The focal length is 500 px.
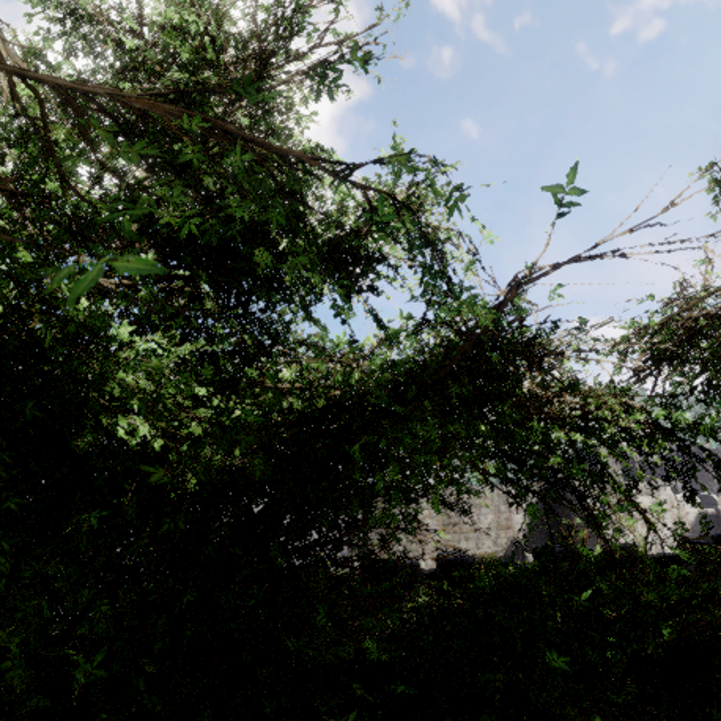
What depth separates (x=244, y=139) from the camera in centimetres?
141

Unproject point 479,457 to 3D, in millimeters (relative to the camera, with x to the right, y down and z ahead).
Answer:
(810, 667, 3541)

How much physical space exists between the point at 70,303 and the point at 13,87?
3.93ft

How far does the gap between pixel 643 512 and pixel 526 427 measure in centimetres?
101

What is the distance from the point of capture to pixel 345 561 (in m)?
3.02

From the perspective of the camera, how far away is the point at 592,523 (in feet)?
10.3

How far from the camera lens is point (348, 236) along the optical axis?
6283 millimetres

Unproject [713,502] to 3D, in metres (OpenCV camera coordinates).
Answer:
(19.89, 8.04, 29.76)

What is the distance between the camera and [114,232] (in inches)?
56.1

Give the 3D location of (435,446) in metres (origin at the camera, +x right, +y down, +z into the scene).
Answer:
(0.31, 0.36, 2.17)

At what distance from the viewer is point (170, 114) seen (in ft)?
4.48

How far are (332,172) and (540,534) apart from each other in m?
30.4

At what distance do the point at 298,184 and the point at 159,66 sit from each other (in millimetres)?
4455

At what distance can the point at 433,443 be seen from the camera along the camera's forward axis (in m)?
2.19

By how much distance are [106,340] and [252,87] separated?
121 centimetres

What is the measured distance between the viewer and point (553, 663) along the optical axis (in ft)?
10.5

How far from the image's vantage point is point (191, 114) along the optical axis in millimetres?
1373
